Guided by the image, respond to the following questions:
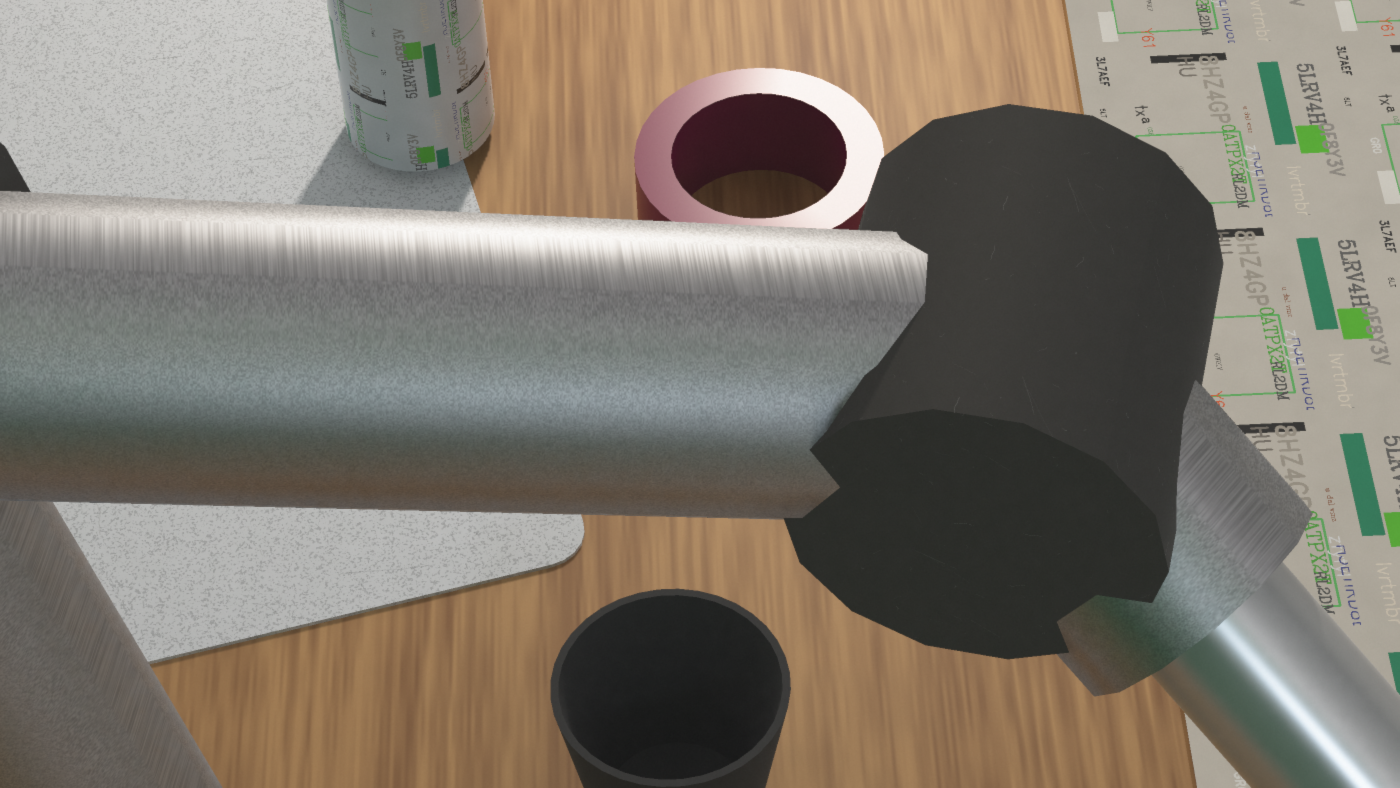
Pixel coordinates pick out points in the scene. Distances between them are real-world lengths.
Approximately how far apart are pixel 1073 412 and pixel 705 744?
53.6 cm

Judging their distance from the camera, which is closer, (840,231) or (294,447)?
(294,447)

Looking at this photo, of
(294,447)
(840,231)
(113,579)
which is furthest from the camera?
(113,579)

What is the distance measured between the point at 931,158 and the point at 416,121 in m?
0.661

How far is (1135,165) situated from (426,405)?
181mm

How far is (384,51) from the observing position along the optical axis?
53.07 inches

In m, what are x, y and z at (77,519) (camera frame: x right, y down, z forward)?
(-0.256, 0.052, 1.287)

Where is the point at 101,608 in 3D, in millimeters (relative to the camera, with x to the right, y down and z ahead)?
(-145, 52, 758)

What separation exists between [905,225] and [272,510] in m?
0.604

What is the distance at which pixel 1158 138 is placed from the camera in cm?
246.2

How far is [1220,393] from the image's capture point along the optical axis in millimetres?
2291

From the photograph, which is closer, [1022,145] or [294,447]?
[294,447]

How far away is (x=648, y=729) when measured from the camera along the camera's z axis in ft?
3.929

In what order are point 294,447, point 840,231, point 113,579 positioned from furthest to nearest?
1. point 113,579
2. point 840,231
3. point 294,447

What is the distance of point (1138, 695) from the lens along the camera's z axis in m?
1.219

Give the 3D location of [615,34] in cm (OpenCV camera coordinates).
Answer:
(-4.0, -16.9, 146.9)

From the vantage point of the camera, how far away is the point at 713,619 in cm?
115.8

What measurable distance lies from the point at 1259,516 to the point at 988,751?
0.492m

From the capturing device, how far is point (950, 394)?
0.688 meters

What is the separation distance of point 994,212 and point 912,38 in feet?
2.460

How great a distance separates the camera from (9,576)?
0.718 metres

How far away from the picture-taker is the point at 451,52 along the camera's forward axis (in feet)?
4.455
